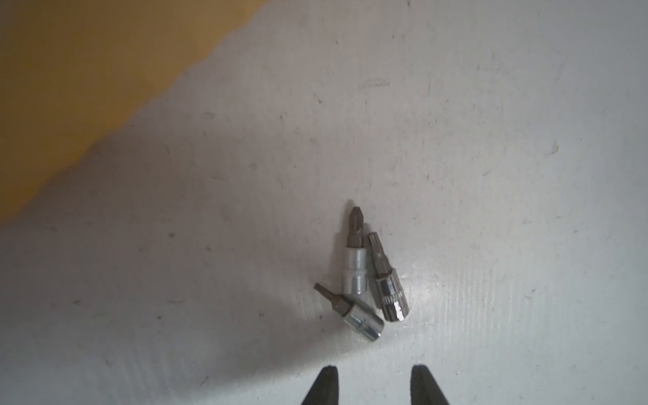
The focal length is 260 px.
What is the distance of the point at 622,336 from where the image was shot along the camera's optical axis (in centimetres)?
14.7

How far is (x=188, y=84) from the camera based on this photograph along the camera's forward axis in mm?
96

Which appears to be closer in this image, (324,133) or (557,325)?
(324,133)

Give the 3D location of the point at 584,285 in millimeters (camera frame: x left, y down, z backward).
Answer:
(-156, 46, -136)

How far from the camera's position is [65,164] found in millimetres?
92

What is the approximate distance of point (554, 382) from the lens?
0.460ft

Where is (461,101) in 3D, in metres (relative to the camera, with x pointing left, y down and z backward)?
(-0.063, -0.043, -0.114)

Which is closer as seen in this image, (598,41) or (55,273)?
(55,273)

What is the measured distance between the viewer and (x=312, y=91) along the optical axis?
103mm

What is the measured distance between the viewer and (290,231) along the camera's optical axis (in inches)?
4.21

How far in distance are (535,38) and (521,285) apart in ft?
0.383

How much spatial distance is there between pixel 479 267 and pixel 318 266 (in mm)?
83

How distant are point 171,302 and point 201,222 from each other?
0.100ft

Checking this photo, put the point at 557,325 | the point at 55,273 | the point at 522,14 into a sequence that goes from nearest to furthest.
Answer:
the point at 55,273 → the point at 522,14 → the point at 557,325

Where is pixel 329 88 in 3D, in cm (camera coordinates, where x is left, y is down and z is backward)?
(-0.3, -4.1, -10.4)

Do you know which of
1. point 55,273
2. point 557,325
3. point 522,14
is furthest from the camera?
point 557,325

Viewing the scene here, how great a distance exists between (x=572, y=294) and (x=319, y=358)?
15.1 centimetres

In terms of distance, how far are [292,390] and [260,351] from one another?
0.077 ft

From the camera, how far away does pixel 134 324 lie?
0.331 feet

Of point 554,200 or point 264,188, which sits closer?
point 264,188

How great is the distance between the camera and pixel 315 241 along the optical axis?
4.28 inches

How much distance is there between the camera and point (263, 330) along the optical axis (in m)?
0.109
